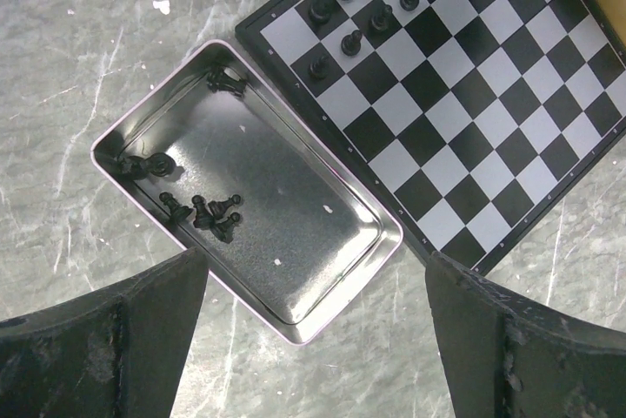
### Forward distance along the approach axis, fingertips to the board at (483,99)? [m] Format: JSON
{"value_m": 0.196}

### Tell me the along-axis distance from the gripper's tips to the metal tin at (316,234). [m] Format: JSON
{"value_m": 0.099}

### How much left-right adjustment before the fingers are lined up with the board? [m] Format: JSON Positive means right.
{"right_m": 0.136}

